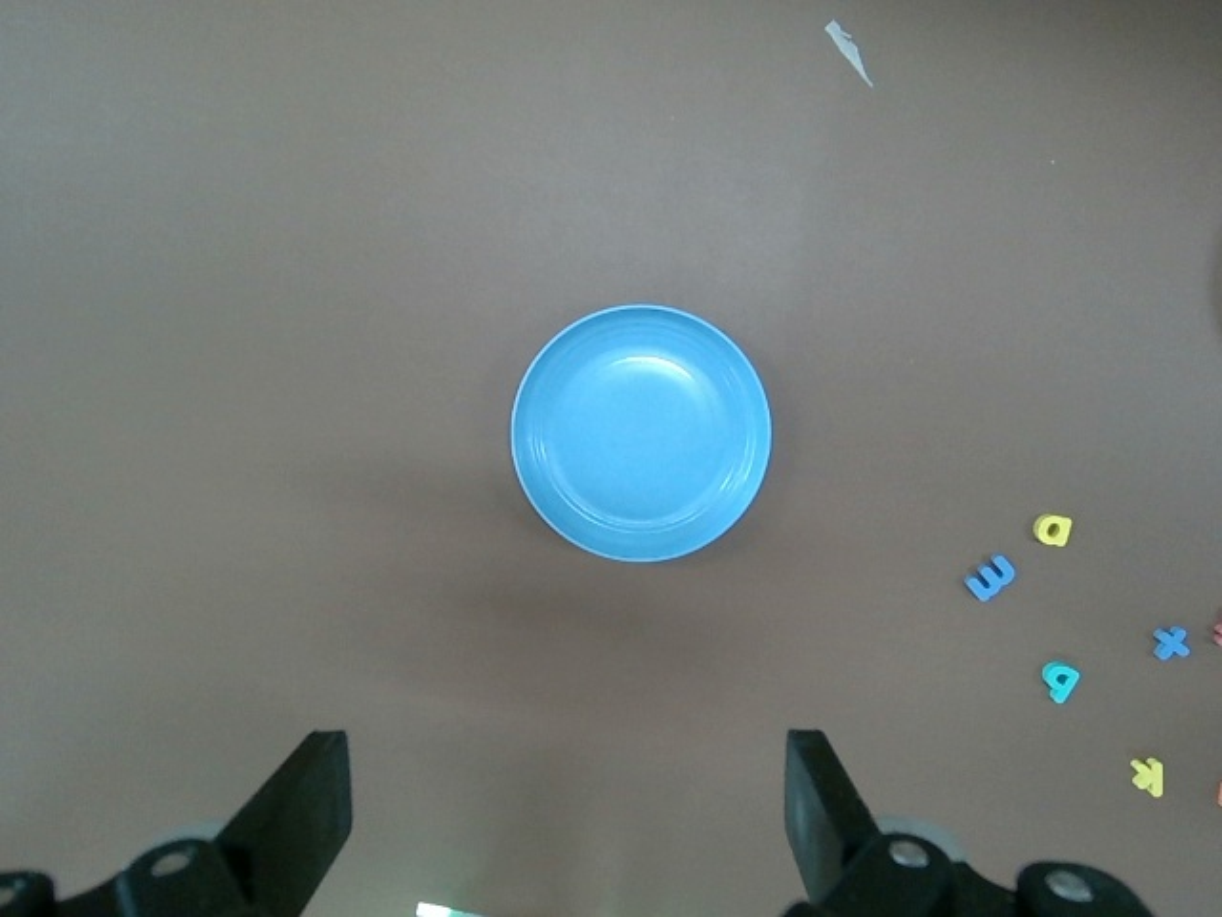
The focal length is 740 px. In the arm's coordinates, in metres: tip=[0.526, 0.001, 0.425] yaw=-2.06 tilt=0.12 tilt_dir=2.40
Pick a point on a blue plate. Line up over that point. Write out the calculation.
Blue plate: pixel (642, 421)
Going straight down, the gripper lands at: (620, 435)
Gap right in the picture ≈ 0.018 m
Gap up in the picture ≈ 0.012 m
Picture right, in the arm's axes = (cos(yaw), sin(yaw)) = (cos(-2.06), sin(-2.06)) = (-0.470, -0.883)
Picture up, in the arm's axes = (-sin(yaw), cos(yaw)) = (0.883, -0.470)
Move = gap right × picture right + gap up × picture up = 0.018 × (-0.470, -0.883) + 0.012 × (0.883, -0.470) = (0.002, -0.022) m
Goal = tip + move = (0.526, 0.001) + (0.002, -0.022) = (0.528, -0.021) m
Distance to move = √(0.002² + (-0.022)²) = 0.022 m
Lined up already (within 0.02 m)? 0.022 ≥ 0.02, so no
